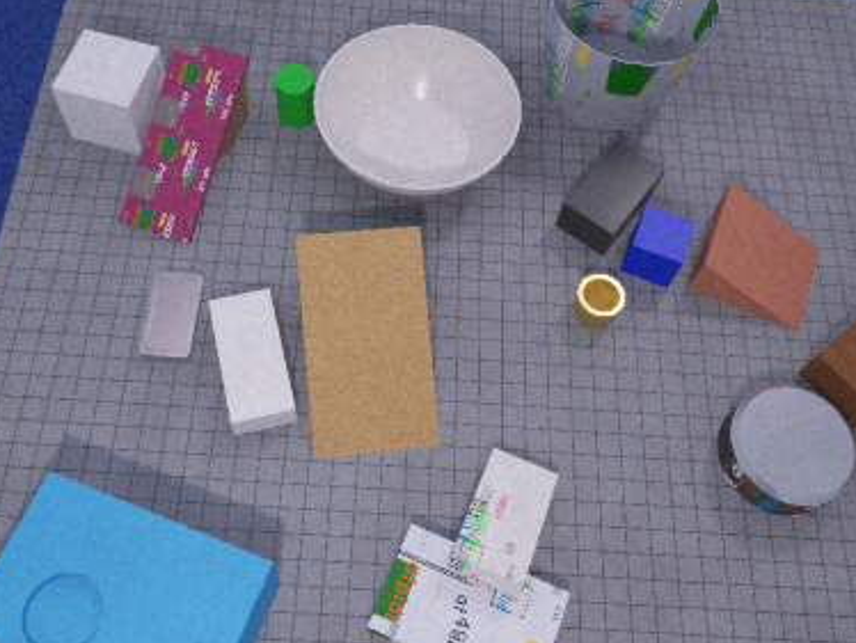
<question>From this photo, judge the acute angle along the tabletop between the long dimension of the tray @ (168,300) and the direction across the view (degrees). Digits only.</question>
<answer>87</answer>
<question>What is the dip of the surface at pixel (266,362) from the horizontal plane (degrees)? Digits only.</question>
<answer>0</answer>
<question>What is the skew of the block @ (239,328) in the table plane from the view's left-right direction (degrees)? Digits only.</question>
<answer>75</answer>
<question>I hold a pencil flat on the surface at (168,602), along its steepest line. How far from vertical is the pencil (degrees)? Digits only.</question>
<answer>90</answer>
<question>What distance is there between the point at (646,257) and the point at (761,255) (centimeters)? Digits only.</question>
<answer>9</answer>
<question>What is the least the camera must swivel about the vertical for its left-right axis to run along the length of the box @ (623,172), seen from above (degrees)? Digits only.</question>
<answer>53</answer>
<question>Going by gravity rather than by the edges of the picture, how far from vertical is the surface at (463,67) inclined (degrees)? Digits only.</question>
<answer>32</answer>
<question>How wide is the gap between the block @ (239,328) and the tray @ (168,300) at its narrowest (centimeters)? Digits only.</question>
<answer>1</answer>
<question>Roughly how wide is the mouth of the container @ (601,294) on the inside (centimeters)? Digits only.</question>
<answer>3</answer>
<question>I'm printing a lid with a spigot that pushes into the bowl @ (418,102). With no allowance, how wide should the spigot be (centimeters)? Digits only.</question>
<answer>15</answer>
